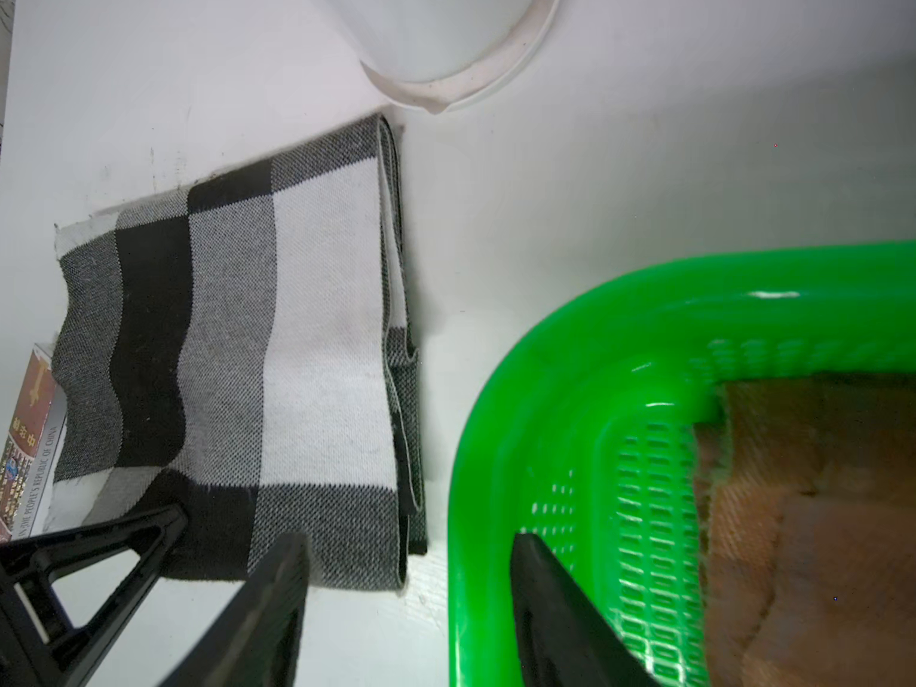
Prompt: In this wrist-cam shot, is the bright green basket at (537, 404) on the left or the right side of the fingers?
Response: Right.

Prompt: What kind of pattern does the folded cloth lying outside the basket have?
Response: Checks

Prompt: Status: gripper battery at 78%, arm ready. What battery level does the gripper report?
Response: 78%

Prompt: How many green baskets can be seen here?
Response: There is one green basket.

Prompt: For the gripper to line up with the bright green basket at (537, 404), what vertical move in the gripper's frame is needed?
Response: 1.3 centimetres up.

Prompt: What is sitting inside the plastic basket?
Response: A folded brown cloth is inside the basket.

